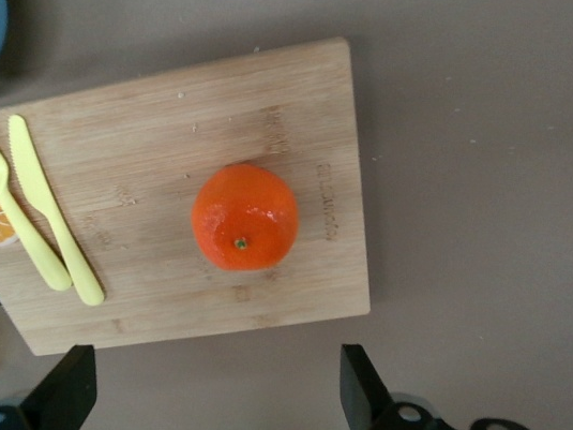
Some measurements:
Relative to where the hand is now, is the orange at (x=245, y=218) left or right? right
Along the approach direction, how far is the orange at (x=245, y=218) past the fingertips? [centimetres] approximately 10.3 cm
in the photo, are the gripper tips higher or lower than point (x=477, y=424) higher
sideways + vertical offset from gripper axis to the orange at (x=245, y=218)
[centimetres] 1.0 cm to the right / 4.0 cm up
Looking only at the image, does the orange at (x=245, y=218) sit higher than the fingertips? yes
